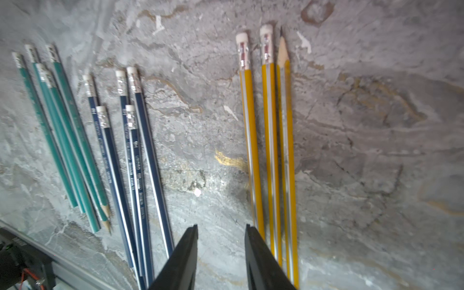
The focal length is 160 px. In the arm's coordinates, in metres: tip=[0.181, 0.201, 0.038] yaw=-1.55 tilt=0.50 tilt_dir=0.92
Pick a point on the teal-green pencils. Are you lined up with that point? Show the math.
Teal-green pencils: at (67, 140)
Going straight down, the gripper lands at: (239, 209)
Offset right in the image ≈ -0.200 m
Offset up in the image ≈ 0.038 m
Image right, in the arm's axes = (cos(yaw), sin(yaw)) = (cos(-1.55), sin(-1.55)) = (0.021, -1.000)
Image up, in the arm's axes = (-sin(yaw), cos(yaw)) = (1.000, 0.021)
Move = offset right × image right + offset up × image up = -0.200 × (0.021, -1.000) + 0.038 × (1.000, 0.021) = (0.034, 0.201) m
Target = tip + move = (0.181, 0.201) + (0.034, 0.201) = (0.215, 0.402) m
Distance to move = √(0.034² + 0.201²) = 0.204 m
Lined up (within 0.02 m)? 0.204 ≥ 0.02, so no
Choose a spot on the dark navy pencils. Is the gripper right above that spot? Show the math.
Dark navy pencils: at (130, 163)
Going straight down, the gripper lands at: (239, 209)
Offset right in the image ≈ -0.102 m
Offset up in the image ≈ 0.024 m
Image right, in the arm's axes = (cos(yaw), sin(yaw)) = (cos(-1.55), sin(-1.55)) = (0.021, -1.000)
Image up, in the arm's axes = (-sin(yaw), cos(yaw)) = (1.000, 0.021)
Move = offset right × image right + offset up × image up = -0.102 × (0.021, -1.000) + 0.024 × (1.000, 0.021) = (0.022, 0.103) m
Target = tip + move = (0.181, 0.201) + (0.022, 0.103) = (0.203, 0.304) m
Distance to move = √(0.022² + 0.103²) = 0.105 m
Lined up (within 0.02 m)? 0.105 ≥ 0.02, so no
